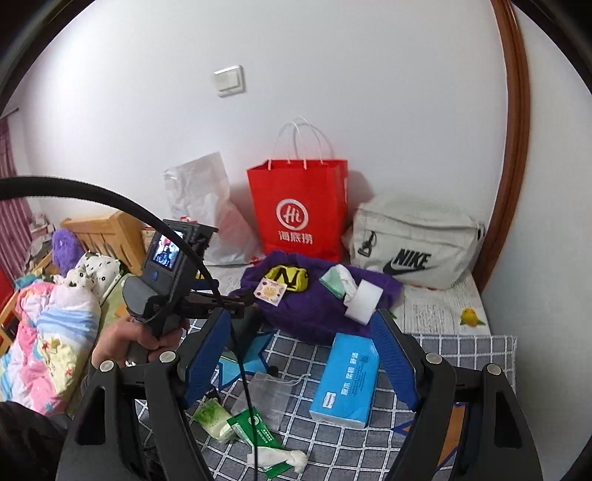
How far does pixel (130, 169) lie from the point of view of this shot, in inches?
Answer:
29.3 inches
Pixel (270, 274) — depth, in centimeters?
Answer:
57.0 centimeters
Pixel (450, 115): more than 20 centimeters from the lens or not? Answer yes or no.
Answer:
yes
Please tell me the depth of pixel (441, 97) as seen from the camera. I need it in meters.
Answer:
0.395 meters
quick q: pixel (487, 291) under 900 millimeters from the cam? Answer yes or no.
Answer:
yes
